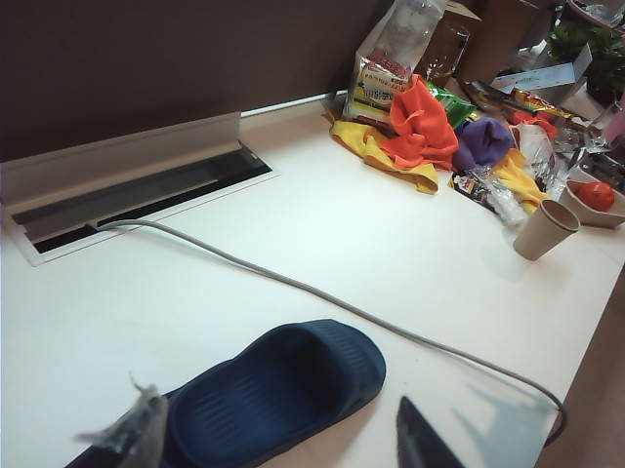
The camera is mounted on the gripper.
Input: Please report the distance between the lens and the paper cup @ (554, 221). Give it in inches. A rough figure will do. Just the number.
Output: 30
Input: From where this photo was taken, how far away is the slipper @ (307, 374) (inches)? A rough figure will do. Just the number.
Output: 18
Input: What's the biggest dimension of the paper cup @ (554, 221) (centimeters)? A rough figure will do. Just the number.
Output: 11
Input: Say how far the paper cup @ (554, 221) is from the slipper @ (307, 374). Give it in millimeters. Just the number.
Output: 537
